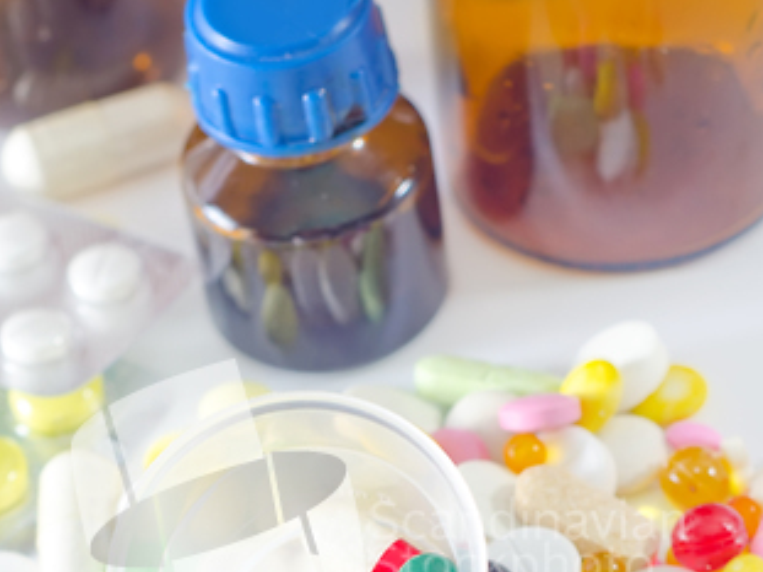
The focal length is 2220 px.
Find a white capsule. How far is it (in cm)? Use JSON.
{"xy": [99, 141], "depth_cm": 30.8}
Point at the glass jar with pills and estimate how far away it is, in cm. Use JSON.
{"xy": [307, 168], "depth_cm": 27.2}
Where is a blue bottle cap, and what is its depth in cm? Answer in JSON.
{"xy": [288, 52], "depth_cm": 25.3}
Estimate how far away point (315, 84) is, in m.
0.256
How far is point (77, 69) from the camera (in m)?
0.315
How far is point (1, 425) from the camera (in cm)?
29.2
